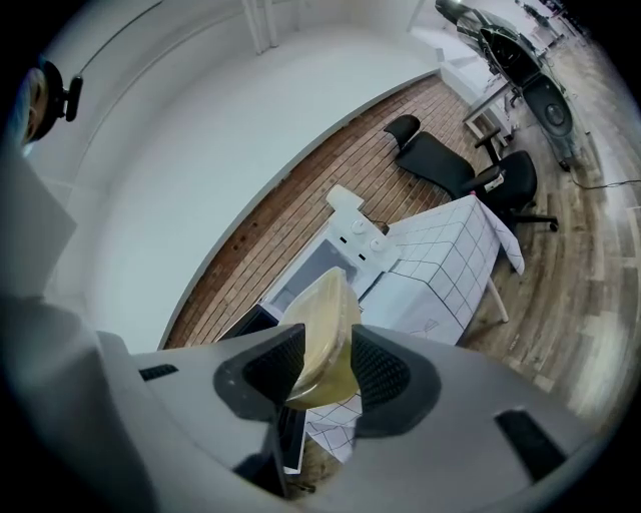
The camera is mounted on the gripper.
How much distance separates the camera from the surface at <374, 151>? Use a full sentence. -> The estimated depth of the surface at <374, 151> from the camera is 93.3cm.
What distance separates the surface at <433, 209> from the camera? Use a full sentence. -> The estimated depth of the surface at <433, 209> from the camera is 47.3cm.
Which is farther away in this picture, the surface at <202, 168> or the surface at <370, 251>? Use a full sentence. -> Of the pair the surface at <202, 168> and the surface at <370, 251>, the one farther out is the surface at <202, 168>.
